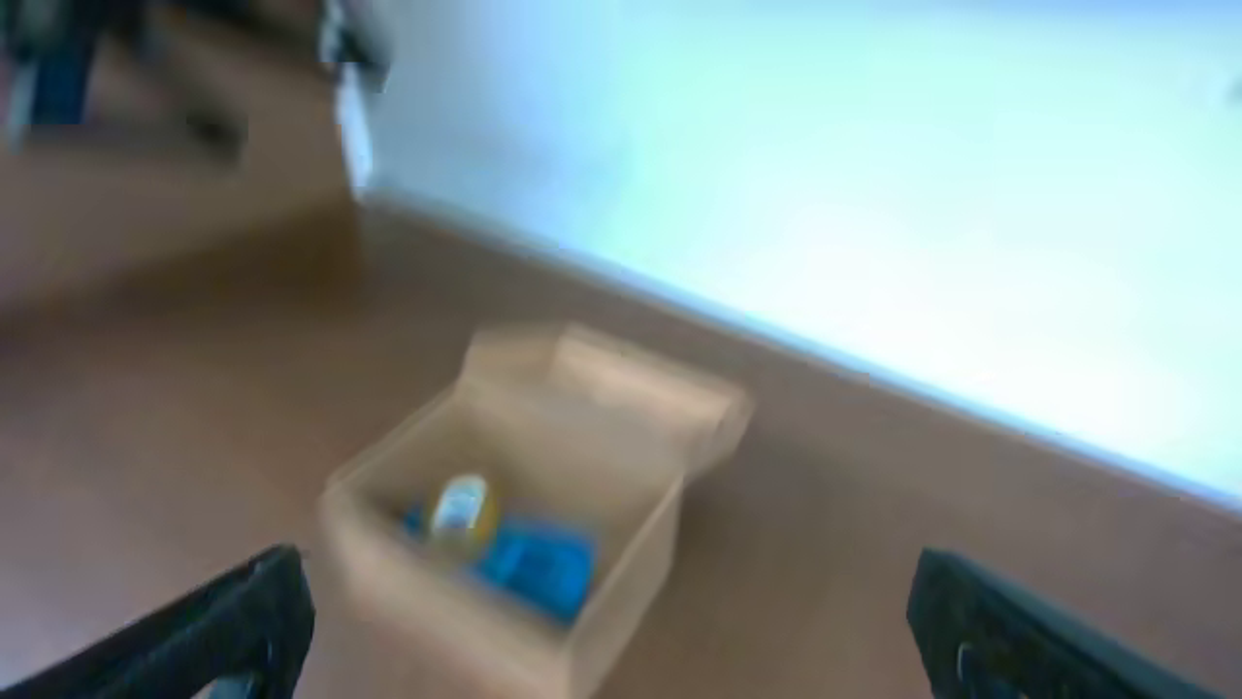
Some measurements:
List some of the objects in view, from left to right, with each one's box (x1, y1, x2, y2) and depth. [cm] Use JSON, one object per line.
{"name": "cardboard box", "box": [322, 328, 751, 699], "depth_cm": 44.6}
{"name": "blue plastic object", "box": [404, 507, 596, 625], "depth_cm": 42.6}

